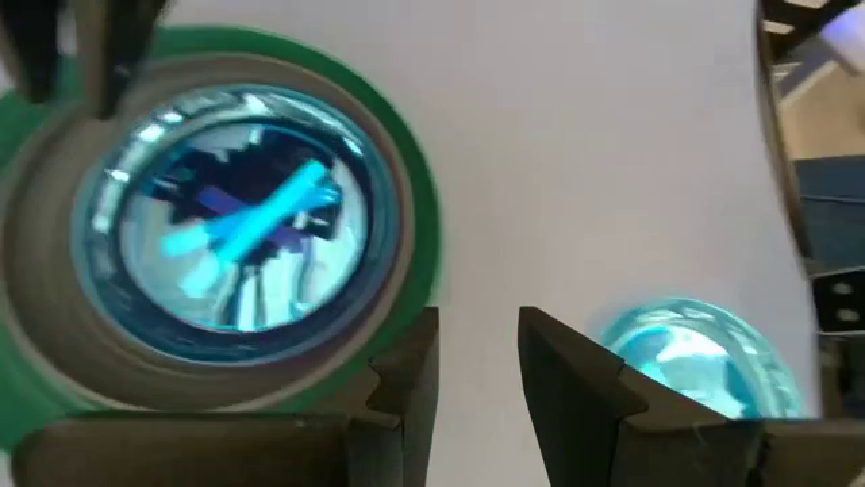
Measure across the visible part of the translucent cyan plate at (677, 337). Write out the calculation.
Physical size ≈ 13.7 cm
Edge pixels: (626, 313), (801, 401)
Size in the image = sqrt((801 - 626)^2 + (401 - 313)^2) = 196 px
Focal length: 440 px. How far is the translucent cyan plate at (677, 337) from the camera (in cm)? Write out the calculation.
Distance from the camera = focal length * physical size / size in the image = 440 * 13.7 / 196 = 30.8 cm
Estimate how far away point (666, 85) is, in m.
0.357
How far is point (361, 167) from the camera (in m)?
0.256
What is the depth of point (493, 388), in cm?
26.3
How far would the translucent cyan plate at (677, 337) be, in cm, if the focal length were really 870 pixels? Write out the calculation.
Distance from the camera = focal length * physical size / size in the image = 870 * 13.7 / 196 = 60.8 cm
